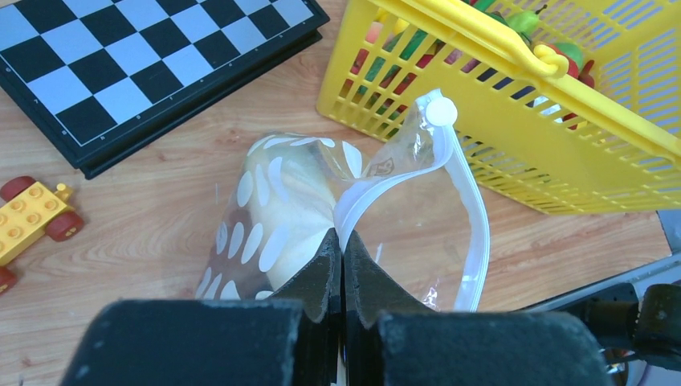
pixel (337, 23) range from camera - 46.8 centimetres
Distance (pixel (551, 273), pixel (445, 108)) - 42.9 centimetres
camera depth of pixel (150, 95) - 33.4 centimetres
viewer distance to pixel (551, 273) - 49.7 centimetres
